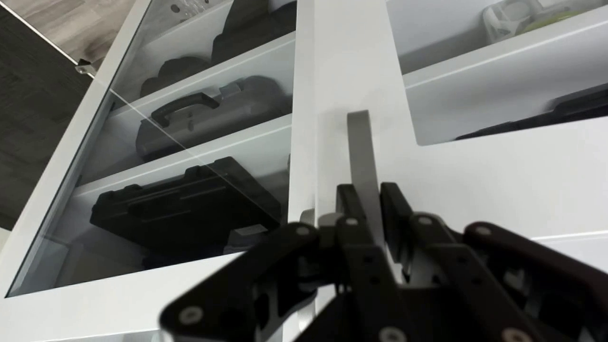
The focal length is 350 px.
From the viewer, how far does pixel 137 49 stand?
907mm

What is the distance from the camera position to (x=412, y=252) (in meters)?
0.124

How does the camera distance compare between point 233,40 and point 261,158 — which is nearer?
point 261,158

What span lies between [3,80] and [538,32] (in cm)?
216.3

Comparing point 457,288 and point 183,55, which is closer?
point 457,288

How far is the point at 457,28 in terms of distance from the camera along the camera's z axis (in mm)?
587

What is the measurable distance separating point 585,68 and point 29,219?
0.841 meters

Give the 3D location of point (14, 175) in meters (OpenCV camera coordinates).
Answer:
(-1.921, 0.026, 2.300)

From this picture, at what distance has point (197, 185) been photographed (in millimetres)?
538

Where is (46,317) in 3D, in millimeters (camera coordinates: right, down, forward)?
(-313, 176, 420)

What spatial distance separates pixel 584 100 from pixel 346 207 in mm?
427

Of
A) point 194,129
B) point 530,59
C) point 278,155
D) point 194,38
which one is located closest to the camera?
point 530,59

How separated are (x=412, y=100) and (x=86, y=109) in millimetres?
685

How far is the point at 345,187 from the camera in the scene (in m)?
0.162

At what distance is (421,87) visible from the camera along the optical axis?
16.58 inches

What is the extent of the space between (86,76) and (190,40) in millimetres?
1030

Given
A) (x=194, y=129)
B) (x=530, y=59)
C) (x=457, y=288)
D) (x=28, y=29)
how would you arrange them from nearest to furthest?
(x=457, y=288), (x=530, y=59), (x=194, y=129), (x=28, y=29)

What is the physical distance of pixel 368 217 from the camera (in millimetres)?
161

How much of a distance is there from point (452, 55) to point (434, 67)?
0.243 meters

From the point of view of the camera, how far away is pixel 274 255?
0.345 ft

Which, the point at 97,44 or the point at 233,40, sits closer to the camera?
the point at 233,40

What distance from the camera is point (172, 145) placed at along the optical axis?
2.257 feet

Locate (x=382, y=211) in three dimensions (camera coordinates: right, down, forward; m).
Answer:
(0.036, 0.018, 0.162)
